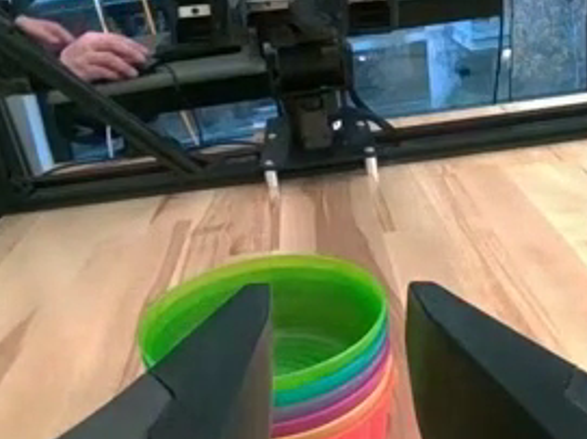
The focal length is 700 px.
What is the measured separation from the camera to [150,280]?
58.6 cm

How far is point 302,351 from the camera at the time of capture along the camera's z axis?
0.382 m

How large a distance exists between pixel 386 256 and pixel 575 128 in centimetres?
34.6

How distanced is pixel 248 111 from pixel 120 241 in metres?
0.506

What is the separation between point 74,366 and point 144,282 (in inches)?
4.83

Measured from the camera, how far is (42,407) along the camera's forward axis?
43.2 centimetres

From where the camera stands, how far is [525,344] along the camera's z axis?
0.082m

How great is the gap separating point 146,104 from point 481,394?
1095 millimetres

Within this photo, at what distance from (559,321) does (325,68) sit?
0.375 meters

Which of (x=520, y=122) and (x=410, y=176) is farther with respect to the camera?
(x=520, y=122)

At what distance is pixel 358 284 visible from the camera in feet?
1.167

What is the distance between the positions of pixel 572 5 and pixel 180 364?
12.064ft

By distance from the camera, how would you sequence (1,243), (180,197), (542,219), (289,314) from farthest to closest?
(180,197) > (1,243) > (542,219) > (289,314)

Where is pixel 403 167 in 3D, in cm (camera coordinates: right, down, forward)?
(12.1, -5.8, 77.4)

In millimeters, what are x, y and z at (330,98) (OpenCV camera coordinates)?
(40, -132, 759)

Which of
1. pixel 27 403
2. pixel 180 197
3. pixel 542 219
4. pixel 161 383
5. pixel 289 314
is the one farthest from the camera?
pixel 180 197

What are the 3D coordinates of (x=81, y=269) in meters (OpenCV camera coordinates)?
(-0.190, 0.044, 0.626)

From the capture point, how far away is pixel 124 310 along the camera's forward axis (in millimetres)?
537

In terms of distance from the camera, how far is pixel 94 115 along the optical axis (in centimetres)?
79.1

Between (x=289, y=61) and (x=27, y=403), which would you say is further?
(x=289, y=61)

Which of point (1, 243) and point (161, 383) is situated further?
point (1, 243)

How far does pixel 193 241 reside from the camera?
65.1 centimetres

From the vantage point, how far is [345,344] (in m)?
0.371
